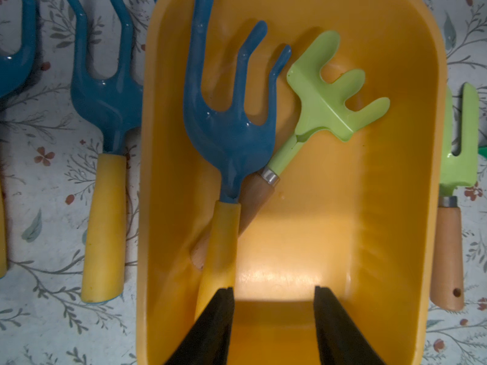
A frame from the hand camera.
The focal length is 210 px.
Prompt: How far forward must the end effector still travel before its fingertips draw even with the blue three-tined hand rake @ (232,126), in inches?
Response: I'd say 2.6 inches.

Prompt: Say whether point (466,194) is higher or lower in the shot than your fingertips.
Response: In the shot, point (466,194) appears higher than the fingertips.

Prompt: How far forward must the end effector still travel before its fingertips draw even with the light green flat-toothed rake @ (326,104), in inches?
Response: I'd say 4.2 inches.

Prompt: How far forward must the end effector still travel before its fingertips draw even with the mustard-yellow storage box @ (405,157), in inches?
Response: I'd say 2.8 inches.

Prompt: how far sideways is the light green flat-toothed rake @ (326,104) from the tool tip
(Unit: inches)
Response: My estimate is 1.7 inches right.

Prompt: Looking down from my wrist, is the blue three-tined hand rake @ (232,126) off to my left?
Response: yep

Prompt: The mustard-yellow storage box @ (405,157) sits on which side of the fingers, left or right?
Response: My answer: right.

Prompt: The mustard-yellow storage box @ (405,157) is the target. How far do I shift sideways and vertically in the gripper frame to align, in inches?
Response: You'd move 3.7 inches right and 1.5 inches up.

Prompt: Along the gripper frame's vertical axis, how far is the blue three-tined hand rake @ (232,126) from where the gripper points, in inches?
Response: You'd move 2.3 inches up.

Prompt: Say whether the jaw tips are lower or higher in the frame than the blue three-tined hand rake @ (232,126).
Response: In the frame, the jaw tips appear lower than the blue three-tined hand rake @ (232,126).

